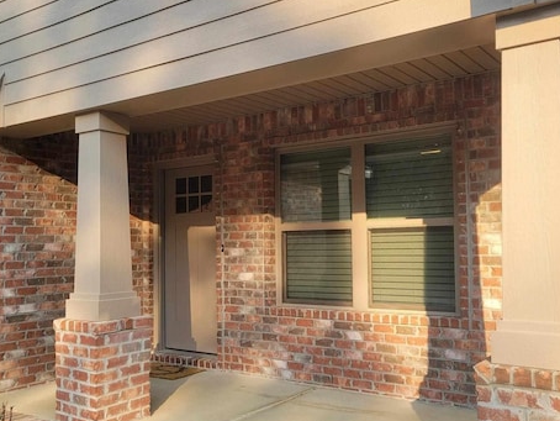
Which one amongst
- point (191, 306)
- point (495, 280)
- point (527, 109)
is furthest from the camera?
point (191, 306)

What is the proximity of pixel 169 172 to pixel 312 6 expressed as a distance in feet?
12.6

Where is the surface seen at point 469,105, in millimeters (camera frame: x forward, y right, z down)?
(4522, 1504, -832)

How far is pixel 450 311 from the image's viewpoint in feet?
15.3

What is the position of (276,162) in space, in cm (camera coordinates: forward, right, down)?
(573, -3, -48)

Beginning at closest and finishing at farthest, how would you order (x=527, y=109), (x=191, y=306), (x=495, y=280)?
(x=527, y=109) → (x=495, y=280) → (x=191, y=306)

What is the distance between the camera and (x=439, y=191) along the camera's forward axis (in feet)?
15.7

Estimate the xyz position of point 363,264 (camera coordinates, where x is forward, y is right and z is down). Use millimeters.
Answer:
(5099, 749, 488)

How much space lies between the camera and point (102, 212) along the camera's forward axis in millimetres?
4300

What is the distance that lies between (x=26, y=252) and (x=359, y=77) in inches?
138

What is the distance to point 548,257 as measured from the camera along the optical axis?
2.50m

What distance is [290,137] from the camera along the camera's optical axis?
5507 mm

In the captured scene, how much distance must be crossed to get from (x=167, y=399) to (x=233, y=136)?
264 cm

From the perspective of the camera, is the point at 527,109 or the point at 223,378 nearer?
the point at 527,109

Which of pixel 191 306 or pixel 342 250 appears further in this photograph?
pixel 191 306

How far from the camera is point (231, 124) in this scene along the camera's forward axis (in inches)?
233

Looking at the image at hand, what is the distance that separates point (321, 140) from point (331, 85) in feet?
2.34

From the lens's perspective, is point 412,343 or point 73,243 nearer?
point 412,343

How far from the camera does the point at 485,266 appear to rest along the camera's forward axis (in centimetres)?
437

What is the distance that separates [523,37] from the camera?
2.64 metres

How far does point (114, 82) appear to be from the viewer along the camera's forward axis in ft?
13.7

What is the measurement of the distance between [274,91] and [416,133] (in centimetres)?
127

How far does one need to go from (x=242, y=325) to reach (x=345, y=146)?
205 centimetres
